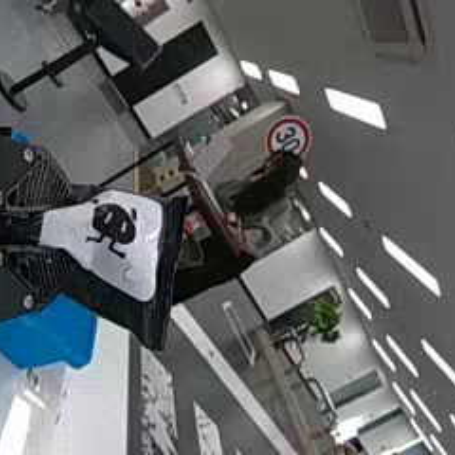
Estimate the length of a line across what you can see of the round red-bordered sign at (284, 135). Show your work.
Physical span ≈ 39.3 cm
Endpoints: (268, 135), (311, 135)
Span in pixels = 311 − 268 = 43 px
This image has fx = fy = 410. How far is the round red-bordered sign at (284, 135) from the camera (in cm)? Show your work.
Distance = focal length × physical span ÷ span in pixels = 410 × 39.3 ÷ 43 = 374.7 cm
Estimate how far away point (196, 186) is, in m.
1.950
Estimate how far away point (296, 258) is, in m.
7.505
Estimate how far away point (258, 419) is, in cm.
463.2
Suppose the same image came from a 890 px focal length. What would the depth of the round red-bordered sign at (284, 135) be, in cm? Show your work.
Distance = focal length × physical span ÷ span in pixels = 890 × 39.3 ÷ 43 = 813.4 cm
